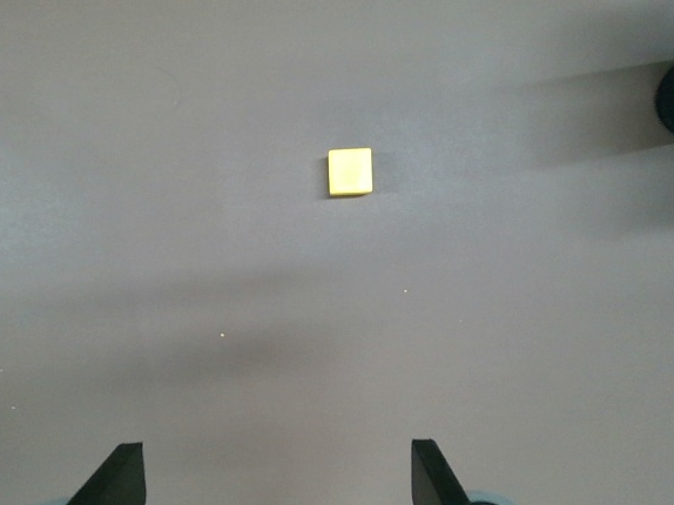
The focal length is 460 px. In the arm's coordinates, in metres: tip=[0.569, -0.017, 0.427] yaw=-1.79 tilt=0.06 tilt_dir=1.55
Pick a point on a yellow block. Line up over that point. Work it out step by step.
Yellow block: pixel (350, 170)
Where the gripper would land: (315, 288)
Error right in the picture ≈ 0.043 m
Error up in the picture ≈ 0.141 m
Picture right, in the arm's axes = (cos(yaw), sin(yaw)) = (cos(-1.79), sin(-1.79)) = (-0.217, -0.976)
Picture up, in the arm's axes = (-sin(yaw), cos(yaw)) = (0.976, -0.217)
Move = error right × picture right + error up × picture up = 0.043 × (-0.217, -0.976) + 0.141 × (0.976, -0.217) = (0.128, -0.073) m
New position = tip + move = (0.569, -0.017) + (0.128, -0.073) = (0.697, -0.090) m
Length of the move = √(0.128² + (-0.073)²) = 0.147 m
Lined up to begin with (within 0.02 m)? 0.147 ≥ 0.02, so no
